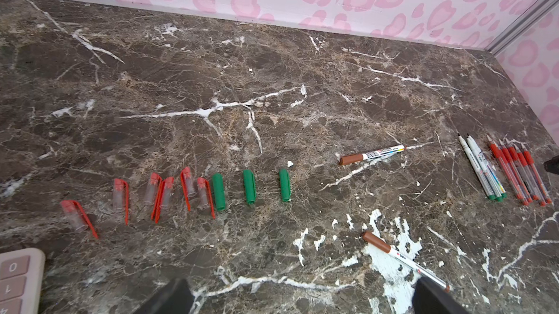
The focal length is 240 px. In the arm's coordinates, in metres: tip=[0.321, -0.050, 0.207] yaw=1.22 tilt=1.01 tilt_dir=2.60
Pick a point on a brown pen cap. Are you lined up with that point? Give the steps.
Brown pen cap: pixel (367, 235)
Going straight down, the gripper lands at: (244, 296)
Gap right in the picture ≈ 0.161 m
Gap up in the picture ≈ 0.067 m
Picture right, in the arm's axes = (cos(yaw), sin(yaw)) = (cos(1.22), sin(1.22)) = (0.344, 0.939)
Picture up, in the arm's axes = (-sin(yaw), cos(yaw)) = (-0.939, 0.344)
Move = gap right * picture right + gap up * picture up = 0.161 * (0.344, 0.939) + 0.067 * (-0.939, 0.344) = (-0.008, 0.174) m
Goal = tip + move = (0.321, -0.050) + (-0.008, 0.174) = (0.313, 0.124) m
Distance to move = sqrt((-0.008)^2 + 0.174^2) = 0.174 m
Lined up (within 0.02 m)? 0.174 >= 0.02, so no
